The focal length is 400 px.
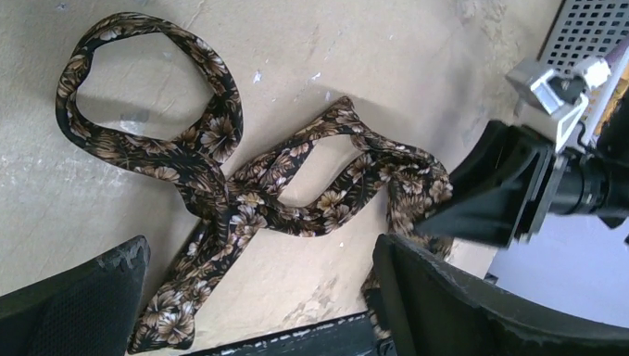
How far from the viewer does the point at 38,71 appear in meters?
0.175

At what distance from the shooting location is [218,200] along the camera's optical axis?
229 mm

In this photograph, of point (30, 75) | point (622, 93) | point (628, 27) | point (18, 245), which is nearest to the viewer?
point (30, 75)

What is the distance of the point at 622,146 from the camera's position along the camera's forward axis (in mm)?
352

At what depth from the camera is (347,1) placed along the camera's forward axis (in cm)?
29.1

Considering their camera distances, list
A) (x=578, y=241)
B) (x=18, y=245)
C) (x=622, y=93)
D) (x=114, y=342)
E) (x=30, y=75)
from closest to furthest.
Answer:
(x=114, y=342) → (x=30, y=75) → (x=18, y=245) → (x=622, y=93) → (x=578, y=241)

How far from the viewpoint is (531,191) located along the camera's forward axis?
0.340 m

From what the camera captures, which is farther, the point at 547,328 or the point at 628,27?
the point at 628,27

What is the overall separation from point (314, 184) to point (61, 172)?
0.640 ft

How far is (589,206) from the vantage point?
36.4 centimetres

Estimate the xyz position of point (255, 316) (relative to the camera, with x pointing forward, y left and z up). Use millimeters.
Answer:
(358, 54, -125)

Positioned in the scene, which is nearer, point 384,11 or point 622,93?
point 384,11

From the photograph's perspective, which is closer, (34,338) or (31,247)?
(34,338)

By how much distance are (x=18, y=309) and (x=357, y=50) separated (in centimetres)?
28.8

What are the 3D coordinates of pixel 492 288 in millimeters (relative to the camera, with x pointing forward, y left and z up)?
(98, -42, -26)

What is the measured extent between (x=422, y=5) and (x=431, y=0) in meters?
0.012

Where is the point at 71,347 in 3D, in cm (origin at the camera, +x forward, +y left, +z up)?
(9.2, 5.9, -4.1)

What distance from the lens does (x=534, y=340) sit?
6.5 centimetres

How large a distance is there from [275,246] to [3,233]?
196 mm

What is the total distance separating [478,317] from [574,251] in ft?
2.702

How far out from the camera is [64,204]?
0.675ft

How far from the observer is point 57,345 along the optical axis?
0.087 metres
